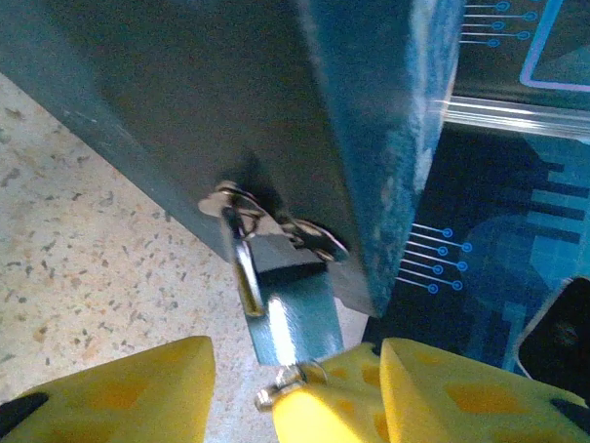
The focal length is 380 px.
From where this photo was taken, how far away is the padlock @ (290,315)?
~9.9 cm
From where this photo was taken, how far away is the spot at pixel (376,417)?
~10.9 cm
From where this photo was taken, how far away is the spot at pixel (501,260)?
~68.9 cm
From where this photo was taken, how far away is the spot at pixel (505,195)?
~71.9 cm
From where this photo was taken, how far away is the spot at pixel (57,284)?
~10.1 cm
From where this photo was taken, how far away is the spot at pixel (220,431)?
~21.9 cm
